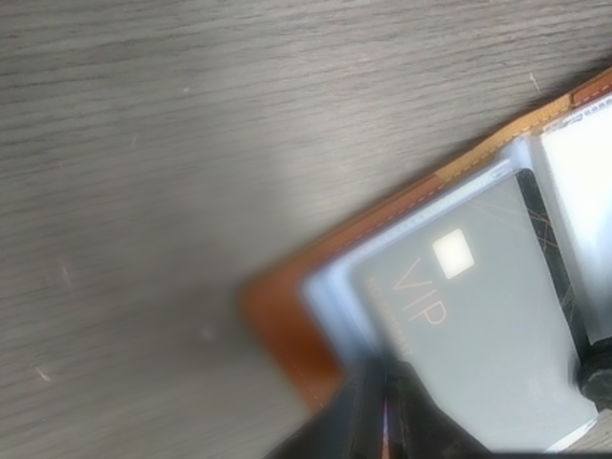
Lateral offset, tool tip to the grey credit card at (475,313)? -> 2.5 cm right
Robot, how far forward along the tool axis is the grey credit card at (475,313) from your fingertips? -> 1.4 cm
